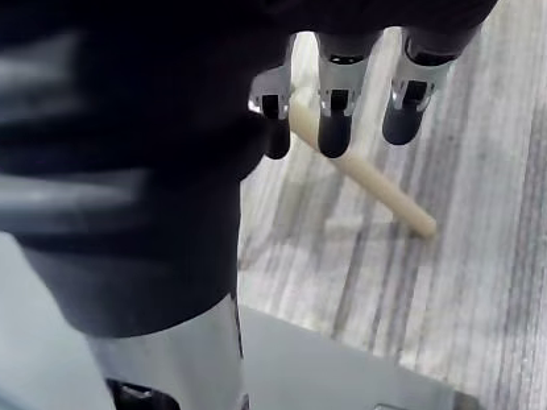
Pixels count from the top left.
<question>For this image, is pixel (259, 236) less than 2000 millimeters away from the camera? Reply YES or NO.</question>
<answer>YES</answer>
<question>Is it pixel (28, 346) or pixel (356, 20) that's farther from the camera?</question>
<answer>Of pixel (28, 346) and pixel (356, 20), the more remote from the camera is pixel (28, 346).</answer>
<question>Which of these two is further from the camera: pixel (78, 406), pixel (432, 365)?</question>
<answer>Of pixel (78, 406) and pixel (432, 365), the one sitting further away is pixel (432, 365).</answer>
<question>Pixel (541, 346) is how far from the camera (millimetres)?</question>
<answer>Pixel (541, 346) sits 312 millimeters from the camera.</answer>
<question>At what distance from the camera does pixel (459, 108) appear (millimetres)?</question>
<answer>Along the camera's viewing axis, pixel (459, 108) is 519 millimeters out.</answer>
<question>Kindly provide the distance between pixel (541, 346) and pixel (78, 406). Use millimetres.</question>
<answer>Measured point to point, pixel (541, 346) and pixel (78, 406) are 342 millimeters apart.</answer>
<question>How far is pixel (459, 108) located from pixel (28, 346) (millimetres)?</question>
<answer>Straight-line distance, pixel (459, 108) to pixel (28, 346): 529 millimeters.</answer>
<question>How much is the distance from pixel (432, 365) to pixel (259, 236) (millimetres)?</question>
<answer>Pixel (432, 365) and pixel (259, 236) are 460 millimeters apart.</answer>
